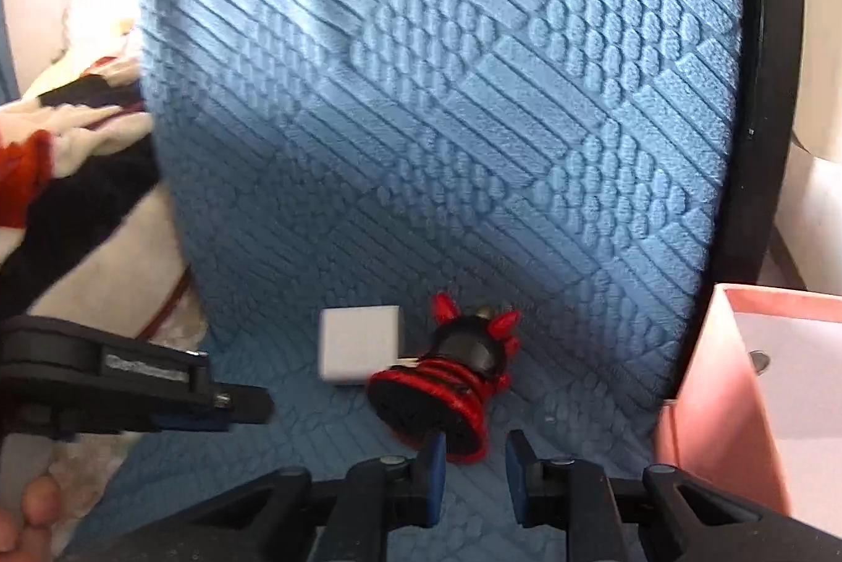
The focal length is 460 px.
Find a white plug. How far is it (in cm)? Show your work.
Position in the image: (357, 340)
Edges: (358, 307), (362, 383)
Size in the image = sqrt((362 - 358)**2 + (383 - 307)**2) = 76 px
Actual size ~ 5.1 cm
Distance = focal length * actual size / size in the image = 460 * 5.1 / 76 = 30.9 cm
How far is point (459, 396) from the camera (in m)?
0.224
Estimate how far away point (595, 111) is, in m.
0.186
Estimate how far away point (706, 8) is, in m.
0.137
